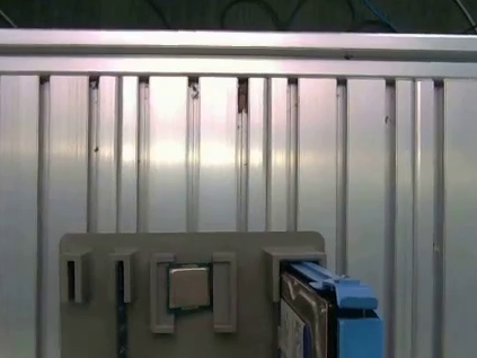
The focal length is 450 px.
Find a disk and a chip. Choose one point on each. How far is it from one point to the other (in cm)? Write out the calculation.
Disk: at (305, 329), depth ≈ 24.1 cm
Chip: at (188, 287), depth ≈ 34.0 cm
Gap in the image plane ≈ 6.8 cm
Depth gap = 34.0 - 24.1 = 9.9 cm
Total distance = sqrt(gap in the image plane^2 + depth gap^2) = sqrt(6.8^2 + 9.9^2) = 12.0 cm
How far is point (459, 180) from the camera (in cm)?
36.2
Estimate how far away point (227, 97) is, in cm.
36.0
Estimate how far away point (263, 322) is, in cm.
34.8
